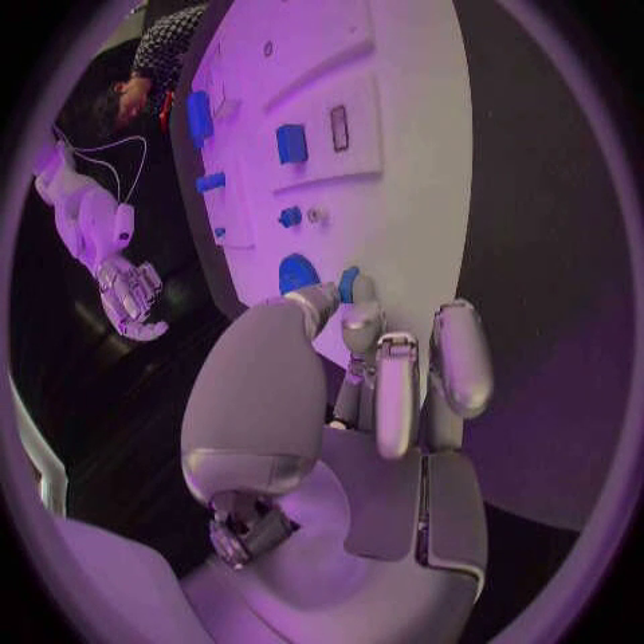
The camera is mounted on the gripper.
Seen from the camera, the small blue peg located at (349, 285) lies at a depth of 13.4 cm.
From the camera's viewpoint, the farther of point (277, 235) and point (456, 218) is point (277, 235).
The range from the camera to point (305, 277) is 17.7 cm.
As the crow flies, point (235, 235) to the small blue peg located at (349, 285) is 20.7 cm.
